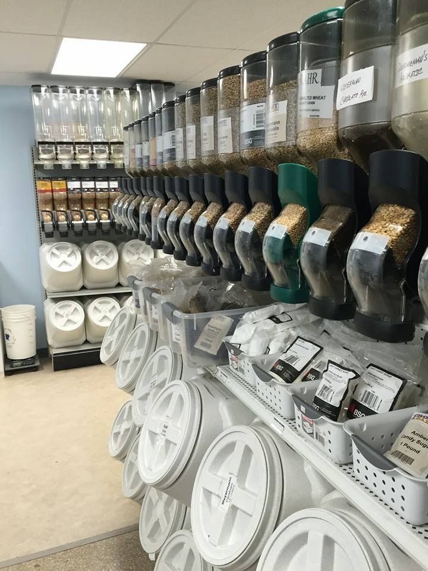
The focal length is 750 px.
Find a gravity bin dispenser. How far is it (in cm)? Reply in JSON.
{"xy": [334, 237], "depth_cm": 161.0}
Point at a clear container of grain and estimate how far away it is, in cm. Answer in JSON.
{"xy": [320, 86], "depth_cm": 167.7}
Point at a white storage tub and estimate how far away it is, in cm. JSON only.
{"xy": [185, 432], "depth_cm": 221.2}
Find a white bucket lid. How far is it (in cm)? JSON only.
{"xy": [169, 434], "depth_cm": 229.5}
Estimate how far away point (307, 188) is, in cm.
173.4
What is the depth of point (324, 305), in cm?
167.1
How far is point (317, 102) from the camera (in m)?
1.68
